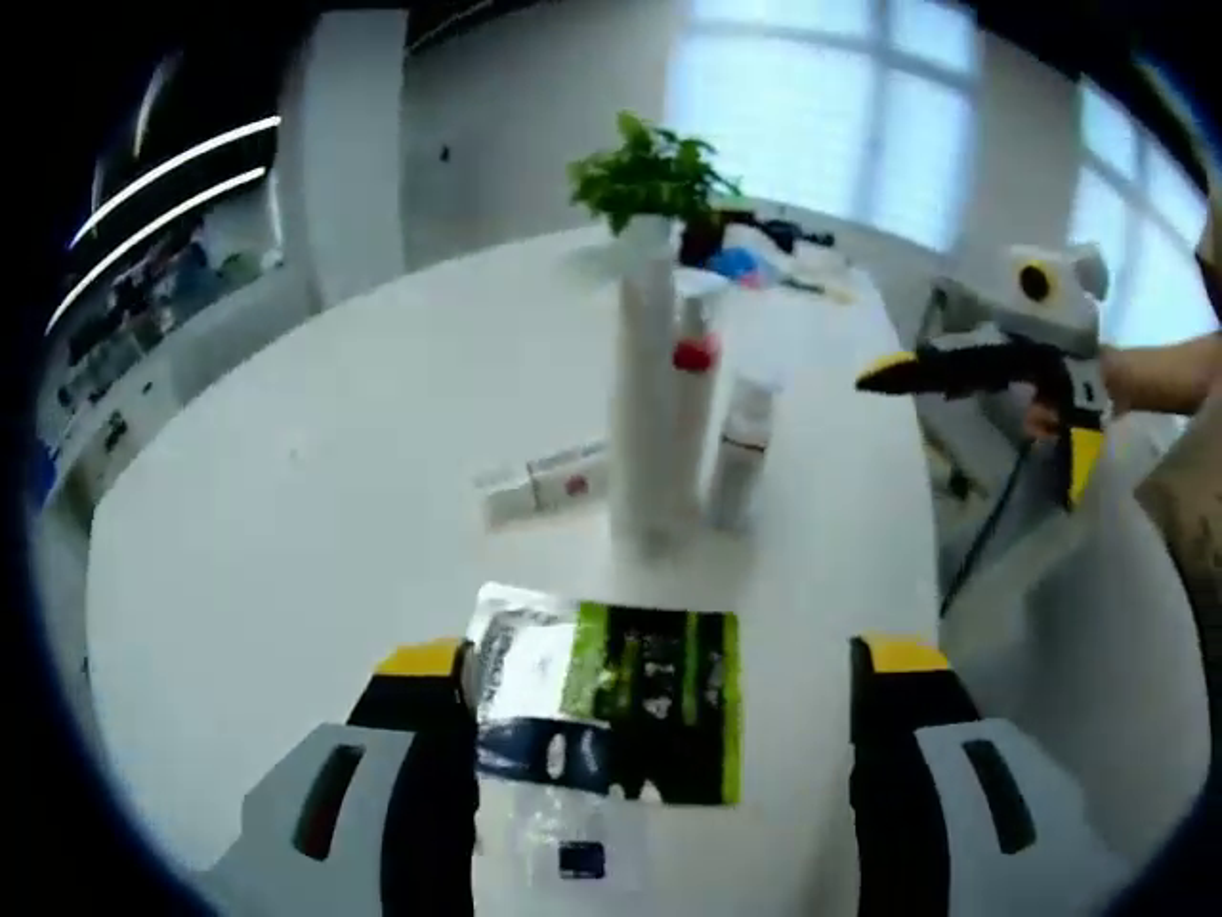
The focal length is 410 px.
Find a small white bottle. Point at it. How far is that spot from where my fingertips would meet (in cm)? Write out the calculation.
Where the fingertips would meet: at (641, 626), depth ~ 12.4 cm
Small white bottle: at (745, 440), depth ~ 23.0 cm
Forward = object depth - fingertip depth = 23.0 - 12.4 = 10.6 cm
Right of the fingertips ~ 5.8 cm
Down from the fingertips ~ -6.8 cm
Total distance = sqrt(forward**2 + right**2 + down**2) = sqrt(10.6**2 + 5.8**2 + (-6.8)**2) = 13.9 cm
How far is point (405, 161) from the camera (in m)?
2.02
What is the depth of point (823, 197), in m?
1.59
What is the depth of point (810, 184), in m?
1.57
